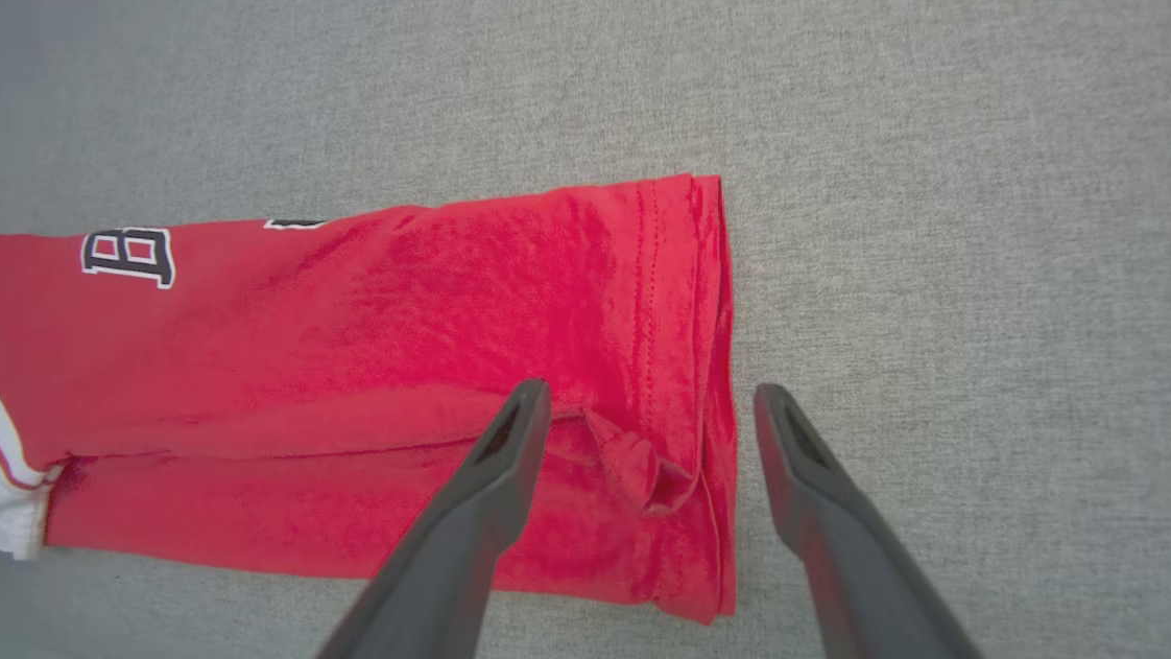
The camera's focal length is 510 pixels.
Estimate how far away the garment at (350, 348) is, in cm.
18.5
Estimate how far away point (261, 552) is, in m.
0.195
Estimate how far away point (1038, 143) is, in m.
0.155
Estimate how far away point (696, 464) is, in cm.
14.6
